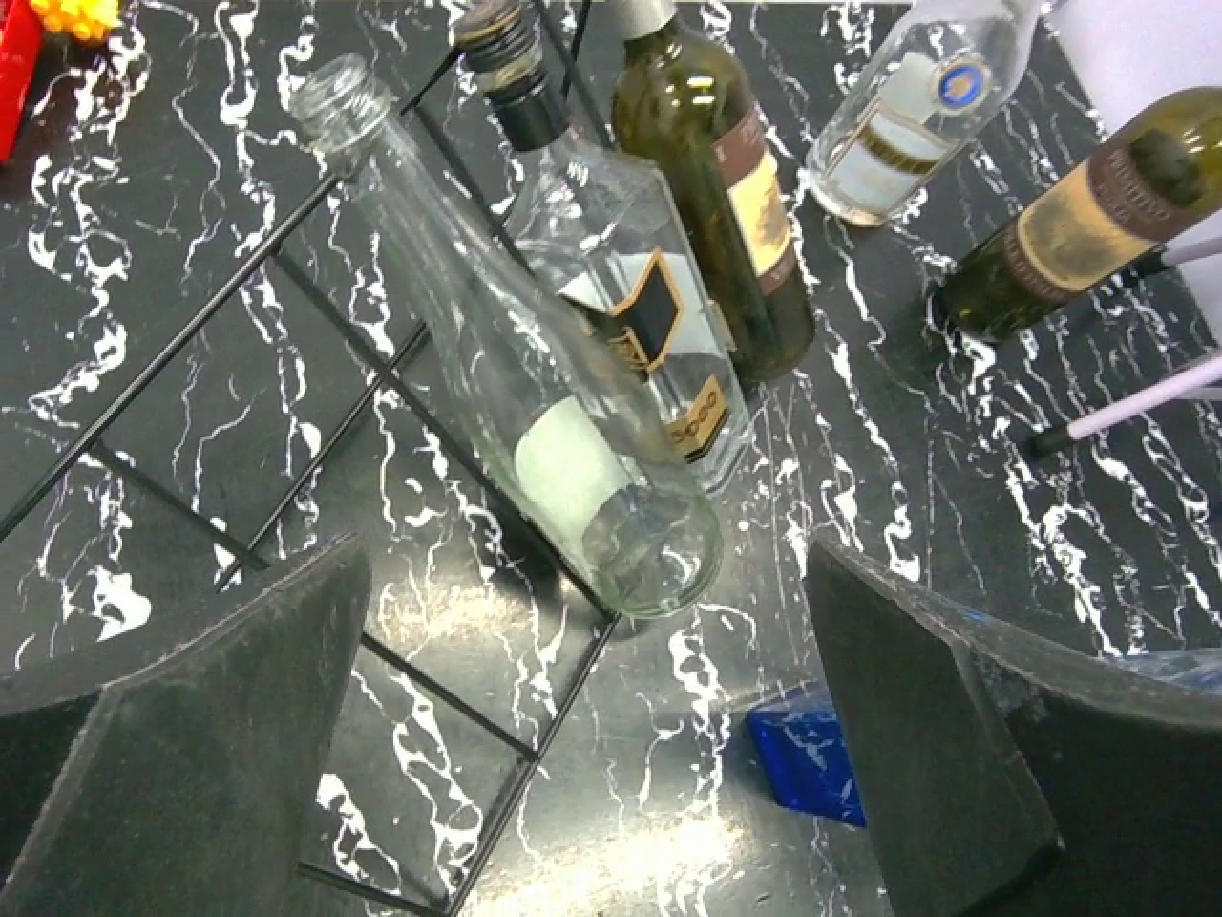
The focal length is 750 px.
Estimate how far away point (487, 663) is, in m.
0.42
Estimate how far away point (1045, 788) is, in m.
0.07
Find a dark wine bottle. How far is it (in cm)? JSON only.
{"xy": [1148, 182], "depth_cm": 42.7}
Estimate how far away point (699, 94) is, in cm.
35.9
